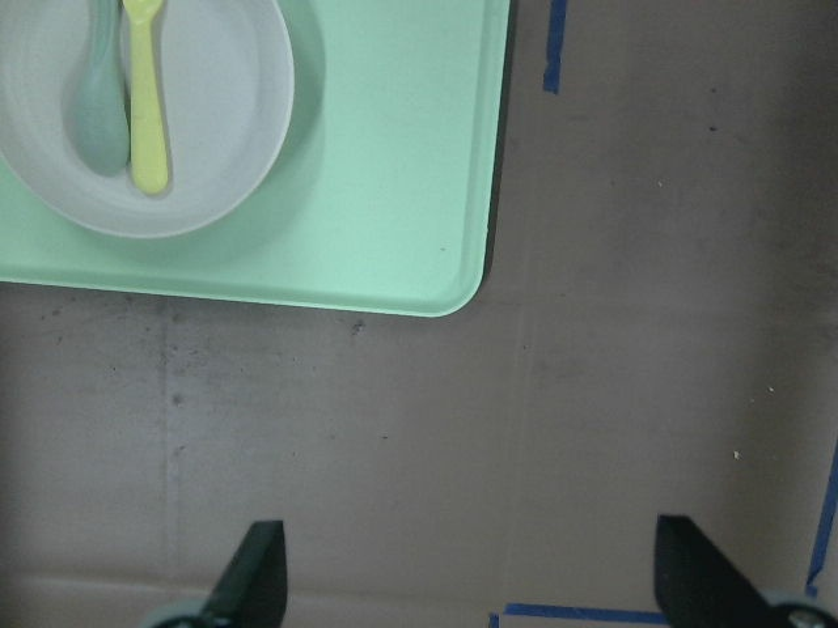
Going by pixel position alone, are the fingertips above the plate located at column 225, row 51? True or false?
False.
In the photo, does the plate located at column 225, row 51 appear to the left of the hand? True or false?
true
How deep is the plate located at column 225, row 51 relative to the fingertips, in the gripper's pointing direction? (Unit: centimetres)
The approach-axis offset between the TCP and the plate located at column 225, row 51 is 24.8 cm.
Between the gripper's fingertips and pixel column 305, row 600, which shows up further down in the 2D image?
Pixel column 305, row 600 is further down in the 2D image.
